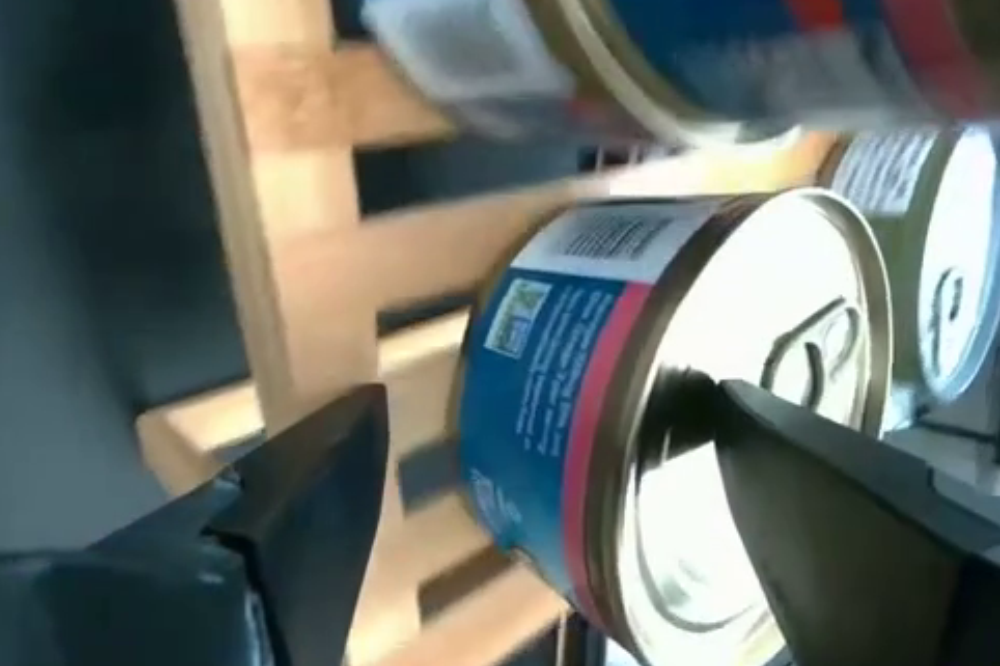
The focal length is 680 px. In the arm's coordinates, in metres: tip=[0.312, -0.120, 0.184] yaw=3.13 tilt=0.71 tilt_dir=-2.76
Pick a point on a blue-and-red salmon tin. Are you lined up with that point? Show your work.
Blue-and-red salmon tin: pixel (793, 23)
Where the gripper would land if lowered straight down: (538, 420)
Offset right in the image ≈ -0.009 m (as if seen from straight overhead; perspective puts the point's pixel right of the landing spot)
Offset up in the image ≈ 0.050 m
Image right, in the arm's axes = (cos(yaw), sin(yaw)) = (cos(3.13), sin(3.13)) = (-1.000, 0.012)
Image up, in the arm's axes = (-sin(yaw), cos(yaw)) = (-0.012, -1.000)
Move = offset right · image right + offset up · image up = -0.009 · (-1.000, 0.012) + 0.050 · (-0.012, -1.000) = (0.008, -0.050) m
Target = tip + move = (0.312, -0.120) + (0.008, -0.050) = (0.320, -0.170) m
Length of the move = √(0.008² + (-0.050)²) = 0.051 m
Lined up (within 0.02 m)? 0.051 ≥ 0.02, so no
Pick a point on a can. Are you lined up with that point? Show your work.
Can: pixel (723, 287)
Where the gripper would land if lowered straight down: (538, 420)
Offset right in the image ≈ 0.020 m
Offset up in the image ≈ 0.021 m
Image right, in the arm's axes = (cos(yaw), sin(yaw)) = (cos(3.13), sin(3.13)) = (-1.000, 0.012)
Image up, in the arm's axes = (-sin(yaw), cos(yaw)) = (-0.012, -1.000)
Move = offset right · image right + offset up · image up = 0.020 · (-1.000, 0.012) + 0.021 · (-0.012, -1.000) = (-0.020, -0.021) m
Target = tip + move = (0.312, -0.120) + (-0.020, -0.021) = (0.292, -0.141) m
Length of the move = √((-0.020)² + (-0.021)²) = 0.029 m
Lined up (within 0.02 m)? 0.029 ≥ 0.02, so no
